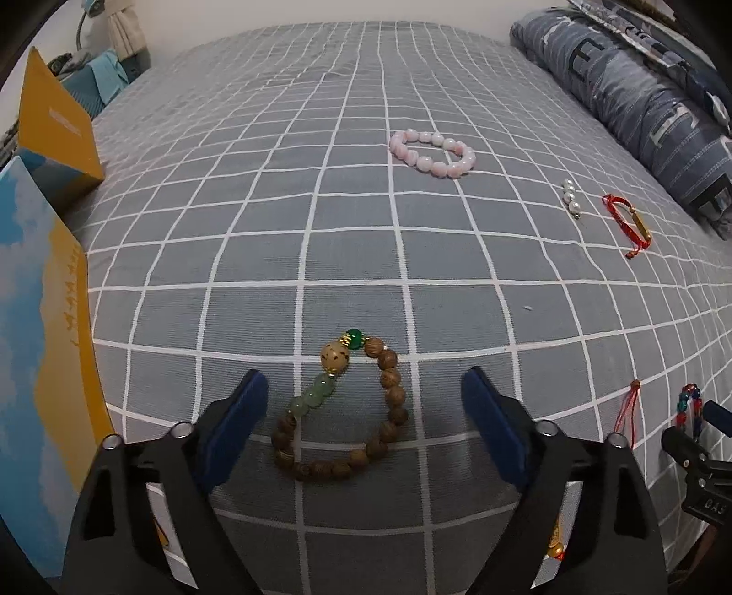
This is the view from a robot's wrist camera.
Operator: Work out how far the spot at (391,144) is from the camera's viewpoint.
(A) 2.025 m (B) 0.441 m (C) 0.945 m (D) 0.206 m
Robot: D
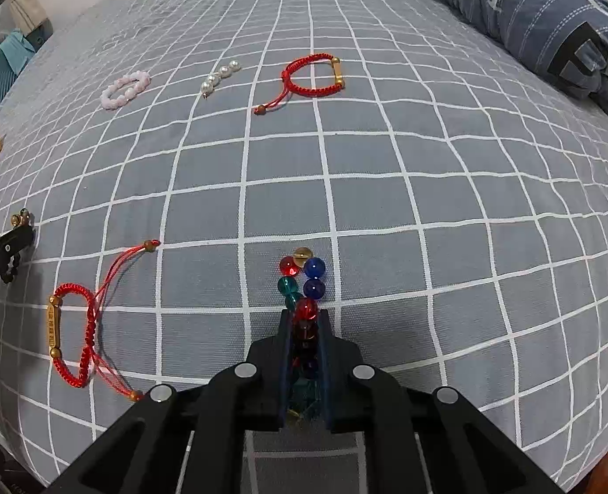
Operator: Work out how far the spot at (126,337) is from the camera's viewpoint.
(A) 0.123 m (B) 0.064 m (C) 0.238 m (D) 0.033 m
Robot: A
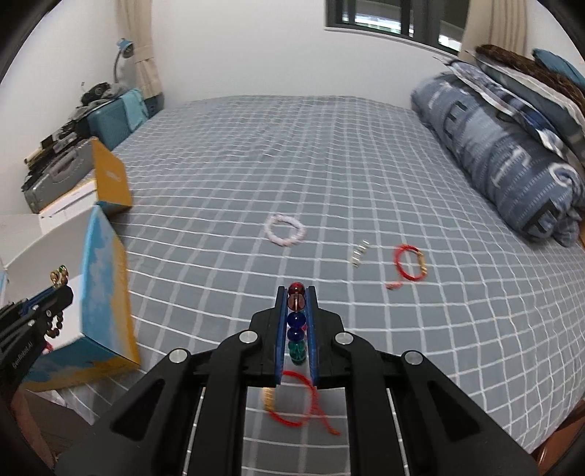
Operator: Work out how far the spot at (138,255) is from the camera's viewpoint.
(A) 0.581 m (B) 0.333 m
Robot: B
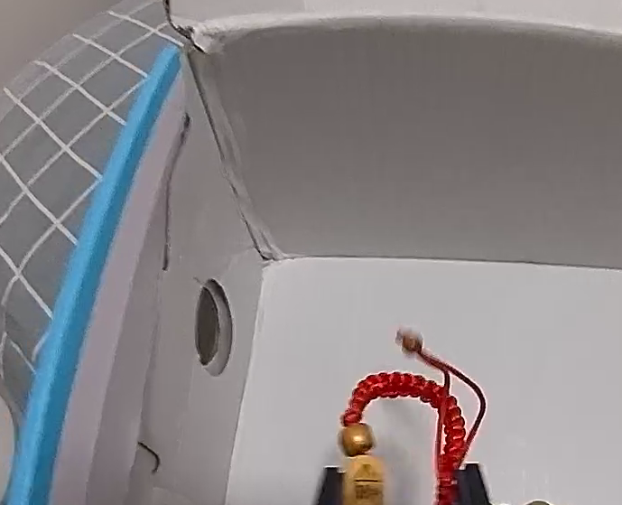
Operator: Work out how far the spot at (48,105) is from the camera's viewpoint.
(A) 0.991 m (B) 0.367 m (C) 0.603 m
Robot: B
